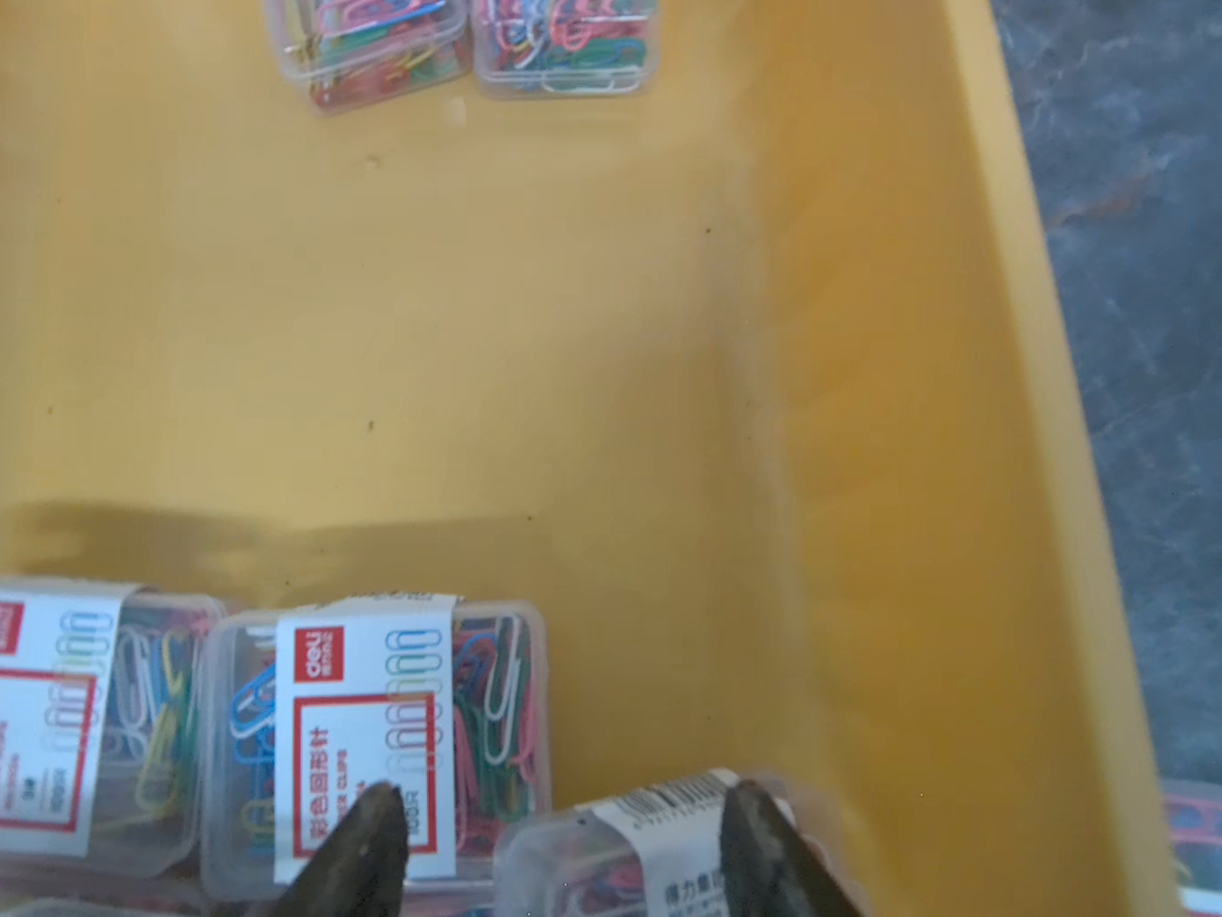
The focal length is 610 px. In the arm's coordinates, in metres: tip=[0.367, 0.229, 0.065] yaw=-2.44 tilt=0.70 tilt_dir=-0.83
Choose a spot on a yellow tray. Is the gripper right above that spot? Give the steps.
Yellow tray: at (644, 362)
Spot straight below the gripper: (572, 749)
Gap right in the picture ≈ 0.018 m
Gap up in the picture ≈ 0.091 m
Picture right, in the arm's axes = (cos(yaw), sin(yaw)) = (cos(-2.44), sin(-2.44)) = (-0.764, -0.645)
Picture up, in the arm's axes = (-sin(yaw), cos(yaw)) = (0.645, -0.764)
Move = gap right * picture right + gap up * picture up = 0.018 * (-0.764, -0.645) + 0.091 * (0.645, -0.764) = (0.045, -0.081) m
New position = tip + move = (0.367, 0.229) + (0.045, -0.081) = (0.412, 0.148) m
Distance to move = sqrt(0.045^2 + (-0.081)^2) = 0.093 m
Lined up (within 0.02 m)? 0.093 >= 0.02, so no
